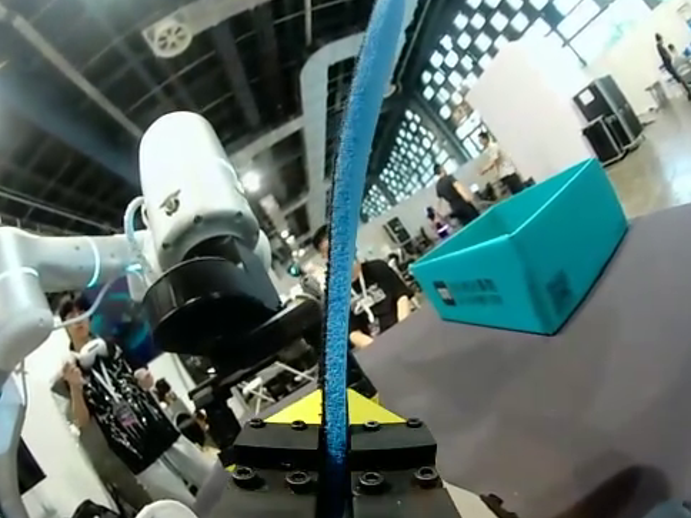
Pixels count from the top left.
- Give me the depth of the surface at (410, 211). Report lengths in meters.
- 7.301 m.
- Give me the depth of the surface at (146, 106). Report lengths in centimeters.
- 411.4 cm.
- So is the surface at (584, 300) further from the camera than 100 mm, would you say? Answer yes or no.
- Yes.
